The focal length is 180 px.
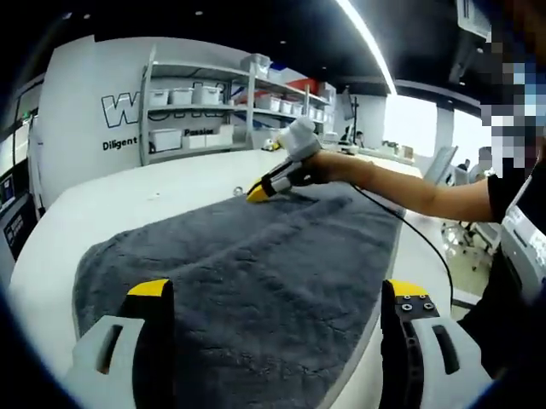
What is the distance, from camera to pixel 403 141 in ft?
15.142

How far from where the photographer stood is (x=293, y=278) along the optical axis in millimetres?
178

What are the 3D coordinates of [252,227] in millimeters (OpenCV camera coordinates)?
(-37, 36, 269)

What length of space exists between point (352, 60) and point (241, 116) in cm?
305.1

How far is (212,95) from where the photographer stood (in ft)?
6.323

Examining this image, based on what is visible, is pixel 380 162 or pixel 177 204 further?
pixel 380 162

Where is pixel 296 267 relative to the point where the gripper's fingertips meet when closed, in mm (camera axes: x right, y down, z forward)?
(25, 20, 70)

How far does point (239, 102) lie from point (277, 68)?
1.525 metres

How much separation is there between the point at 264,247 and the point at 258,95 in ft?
12.294

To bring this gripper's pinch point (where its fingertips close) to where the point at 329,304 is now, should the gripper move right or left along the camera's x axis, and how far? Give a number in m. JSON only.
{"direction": "right", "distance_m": 0.052}

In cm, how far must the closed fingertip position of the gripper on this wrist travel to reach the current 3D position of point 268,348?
6.1

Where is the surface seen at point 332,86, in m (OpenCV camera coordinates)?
(1.730, -3.654, 4.568)

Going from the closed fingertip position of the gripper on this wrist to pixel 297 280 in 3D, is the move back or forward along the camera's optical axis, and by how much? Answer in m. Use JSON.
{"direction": "forward", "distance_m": 0.050}

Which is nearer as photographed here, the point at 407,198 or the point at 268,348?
the point at 268,348

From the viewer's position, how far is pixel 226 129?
2.475 metres

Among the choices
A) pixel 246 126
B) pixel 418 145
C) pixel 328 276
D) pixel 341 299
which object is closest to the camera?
pixel 341 299

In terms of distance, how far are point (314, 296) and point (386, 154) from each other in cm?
326.3

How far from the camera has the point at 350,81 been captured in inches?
165.98

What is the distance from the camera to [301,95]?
137.25 inches

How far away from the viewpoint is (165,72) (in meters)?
1.528

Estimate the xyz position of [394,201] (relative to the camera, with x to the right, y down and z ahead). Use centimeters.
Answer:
(25.7, -0.6, 33.5)

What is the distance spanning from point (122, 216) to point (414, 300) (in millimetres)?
452

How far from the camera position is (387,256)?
8.28 inches

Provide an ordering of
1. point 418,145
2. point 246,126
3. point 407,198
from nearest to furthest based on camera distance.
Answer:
point 407,198 < point 246,126 < point 418,145

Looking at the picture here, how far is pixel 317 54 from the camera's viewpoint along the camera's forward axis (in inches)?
113.14

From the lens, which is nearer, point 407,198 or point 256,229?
point 256,229

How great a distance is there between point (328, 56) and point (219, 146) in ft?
10.599
